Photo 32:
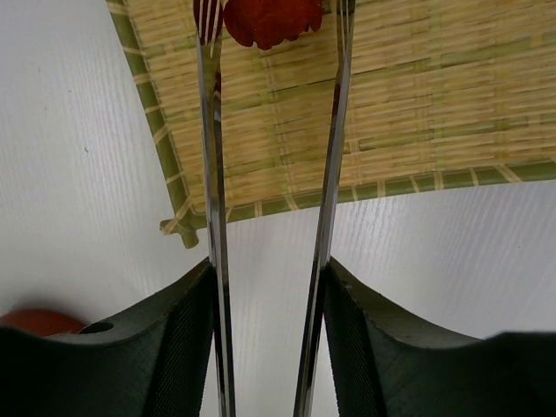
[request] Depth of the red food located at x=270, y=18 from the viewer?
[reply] 142 millimeters
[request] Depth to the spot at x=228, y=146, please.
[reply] 189 millimeters
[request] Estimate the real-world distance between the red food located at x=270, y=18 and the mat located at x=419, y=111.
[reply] 85 millimeters
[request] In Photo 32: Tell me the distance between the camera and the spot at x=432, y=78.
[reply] 166 millimeters
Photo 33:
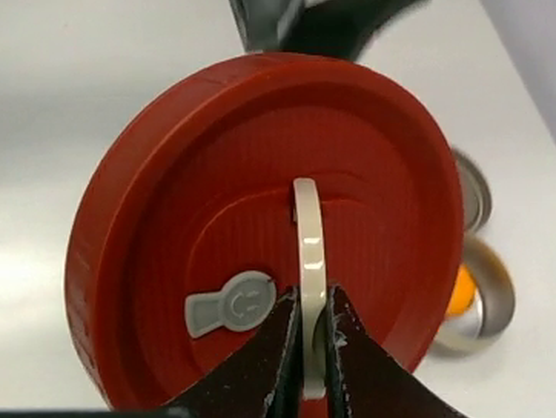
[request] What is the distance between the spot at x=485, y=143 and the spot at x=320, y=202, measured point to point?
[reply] 604 millimeters
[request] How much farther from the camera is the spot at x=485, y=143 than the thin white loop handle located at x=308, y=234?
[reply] 571 millimeters
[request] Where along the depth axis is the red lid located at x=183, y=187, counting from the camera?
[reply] 140 millimeters
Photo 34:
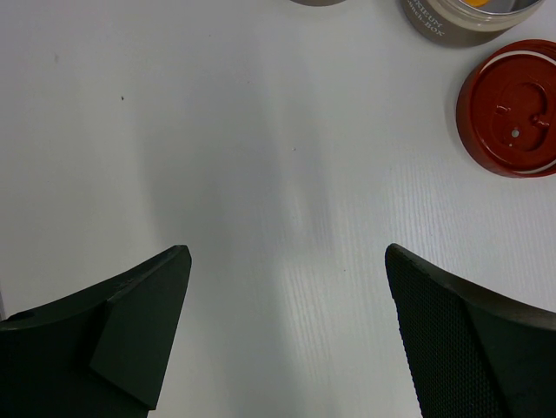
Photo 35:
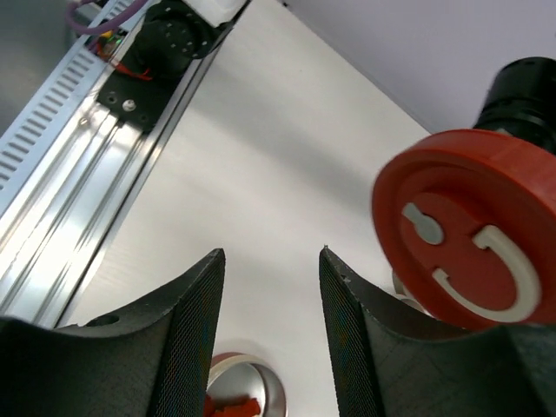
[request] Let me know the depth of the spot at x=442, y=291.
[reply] 193 millimeters
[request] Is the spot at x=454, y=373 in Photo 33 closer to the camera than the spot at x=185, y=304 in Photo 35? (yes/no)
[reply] No
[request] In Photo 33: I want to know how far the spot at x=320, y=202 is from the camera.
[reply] 154 millimeters
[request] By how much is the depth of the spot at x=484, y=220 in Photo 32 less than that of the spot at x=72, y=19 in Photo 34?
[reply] 84 millimeters
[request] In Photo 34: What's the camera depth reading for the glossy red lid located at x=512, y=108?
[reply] 296 millimeters
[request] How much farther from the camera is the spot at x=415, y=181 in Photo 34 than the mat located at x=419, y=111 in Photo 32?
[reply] 127 millimeters
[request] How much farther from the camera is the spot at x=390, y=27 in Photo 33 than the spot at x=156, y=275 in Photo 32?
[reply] 507 millimeters
